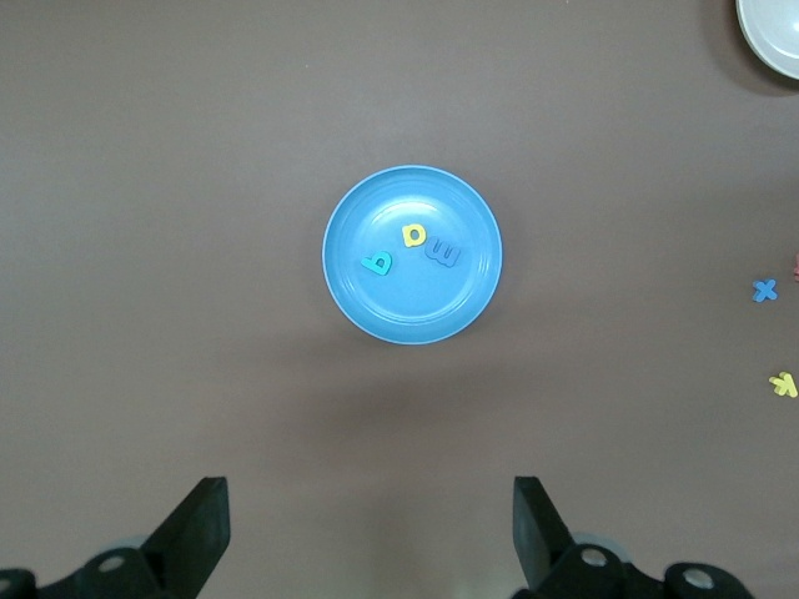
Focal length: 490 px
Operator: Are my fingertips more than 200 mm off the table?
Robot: Yep.
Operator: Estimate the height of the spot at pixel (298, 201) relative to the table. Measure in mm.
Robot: 0
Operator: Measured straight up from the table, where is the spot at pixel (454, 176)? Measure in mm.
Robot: 29
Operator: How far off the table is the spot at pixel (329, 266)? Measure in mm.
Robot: 21
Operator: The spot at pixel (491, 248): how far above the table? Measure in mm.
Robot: 20
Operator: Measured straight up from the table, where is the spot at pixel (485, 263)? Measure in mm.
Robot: 16
